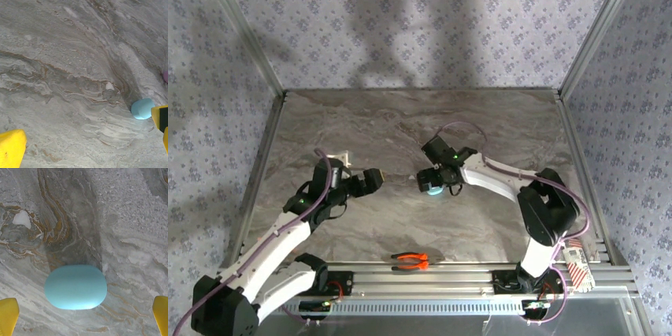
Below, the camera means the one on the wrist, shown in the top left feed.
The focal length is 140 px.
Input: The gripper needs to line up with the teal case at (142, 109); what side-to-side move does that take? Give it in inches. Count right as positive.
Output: 4.1
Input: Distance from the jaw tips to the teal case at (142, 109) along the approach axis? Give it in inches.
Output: 6.7
